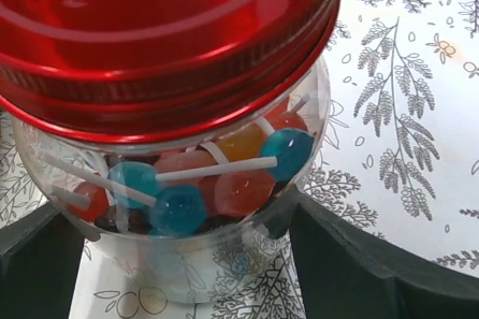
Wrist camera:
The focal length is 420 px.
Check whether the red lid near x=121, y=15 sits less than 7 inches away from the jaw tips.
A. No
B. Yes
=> B
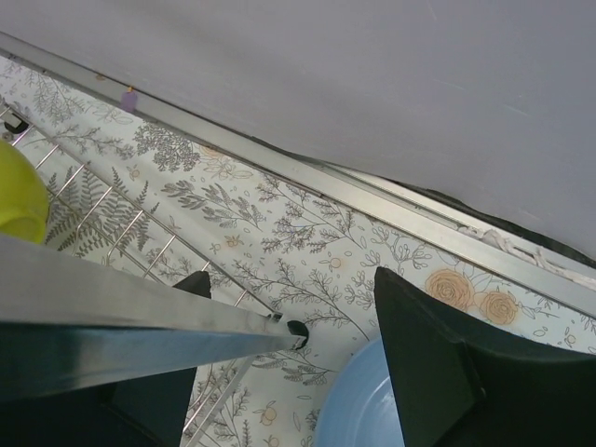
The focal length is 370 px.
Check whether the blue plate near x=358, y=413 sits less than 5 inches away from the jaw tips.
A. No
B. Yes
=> A
